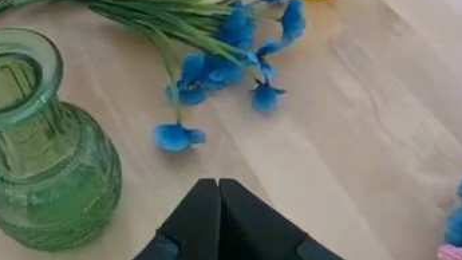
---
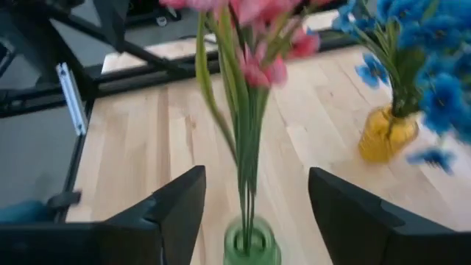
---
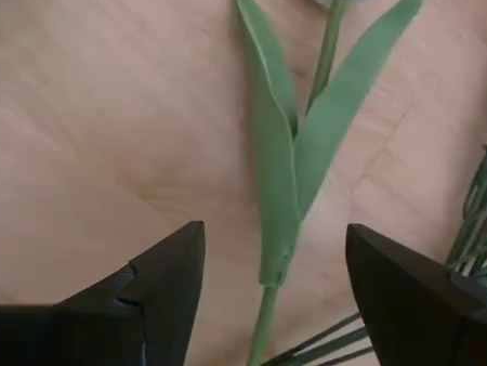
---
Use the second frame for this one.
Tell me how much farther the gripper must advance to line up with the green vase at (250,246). about 0.083 m
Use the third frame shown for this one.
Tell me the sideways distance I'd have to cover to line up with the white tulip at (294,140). right: 0.005 m
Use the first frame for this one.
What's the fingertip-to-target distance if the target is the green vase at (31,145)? about 0.105 m
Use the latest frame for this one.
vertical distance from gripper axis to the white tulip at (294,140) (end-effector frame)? up: 0.027 m
